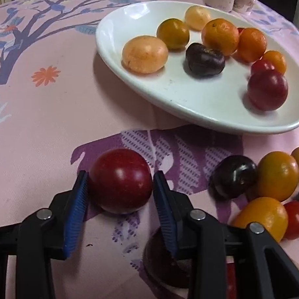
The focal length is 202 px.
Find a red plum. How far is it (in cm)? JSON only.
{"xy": [121, 180], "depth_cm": 10.0}
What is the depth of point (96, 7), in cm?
32.6
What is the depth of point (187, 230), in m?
0.070
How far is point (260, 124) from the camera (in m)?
0.148
